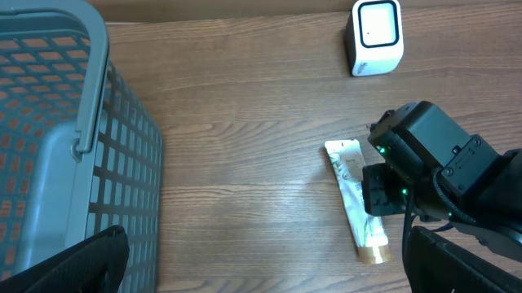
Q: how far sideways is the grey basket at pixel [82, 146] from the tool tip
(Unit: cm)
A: Left: 15.4 cm
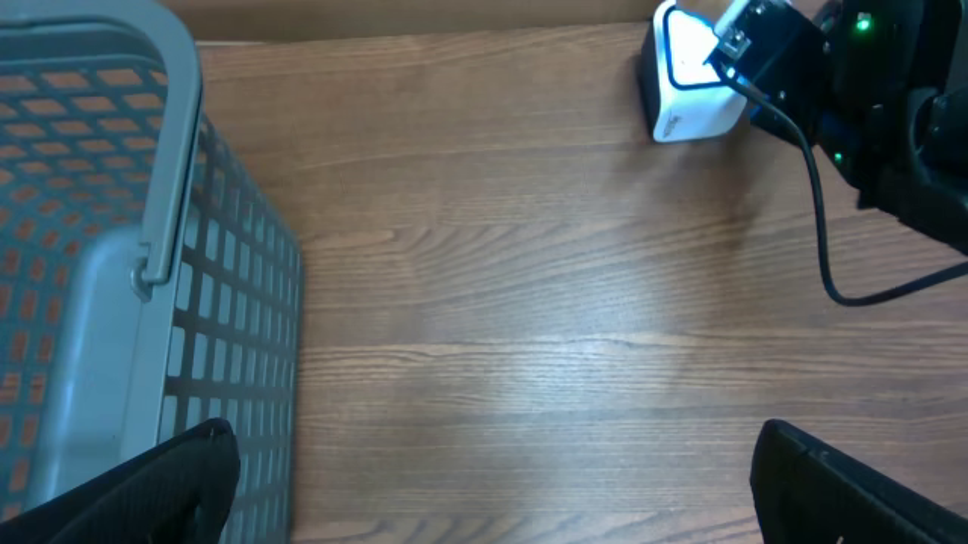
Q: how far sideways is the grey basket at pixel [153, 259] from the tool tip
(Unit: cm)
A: Left: 15.5 cm
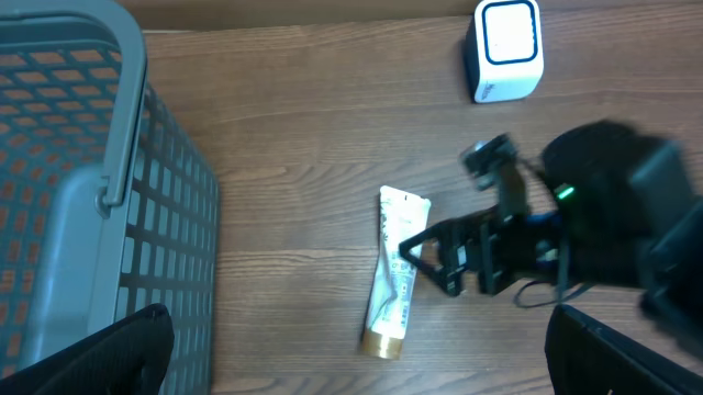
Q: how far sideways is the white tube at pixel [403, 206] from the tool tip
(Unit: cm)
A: Right: 6.6 cm
